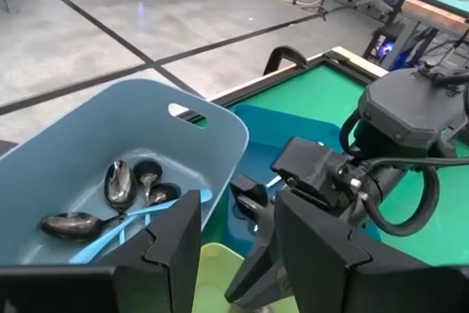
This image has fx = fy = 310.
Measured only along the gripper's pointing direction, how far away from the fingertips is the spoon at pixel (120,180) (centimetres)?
approximately 25.6cm
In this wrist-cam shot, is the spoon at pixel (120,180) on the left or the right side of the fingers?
left
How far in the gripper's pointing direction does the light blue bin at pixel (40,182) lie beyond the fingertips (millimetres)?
approximately 186mm
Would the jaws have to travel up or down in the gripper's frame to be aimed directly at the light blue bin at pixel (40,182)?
down
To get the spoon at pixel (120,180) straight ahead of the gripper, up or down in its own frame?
down
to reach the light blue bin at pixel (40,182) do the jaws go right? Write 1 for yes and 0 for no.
0
